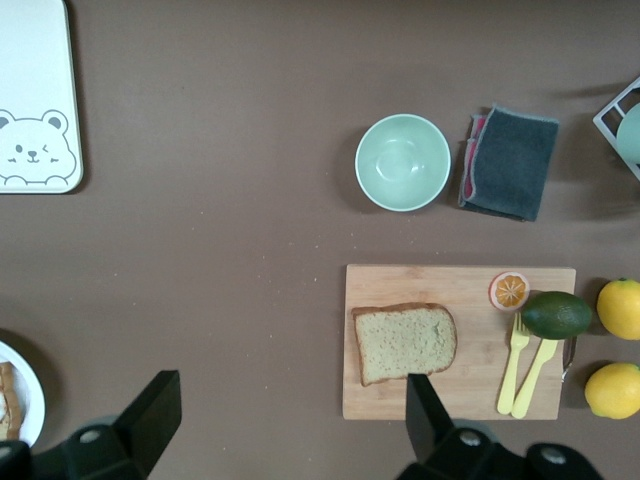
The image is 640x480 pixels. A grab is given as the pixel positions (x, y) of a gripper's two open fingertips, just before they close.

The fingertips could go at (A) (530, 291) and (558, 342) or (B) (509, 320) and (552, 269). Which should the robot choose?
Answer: A

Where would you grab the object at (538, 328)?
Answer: [[532, 340], [571, 286]]

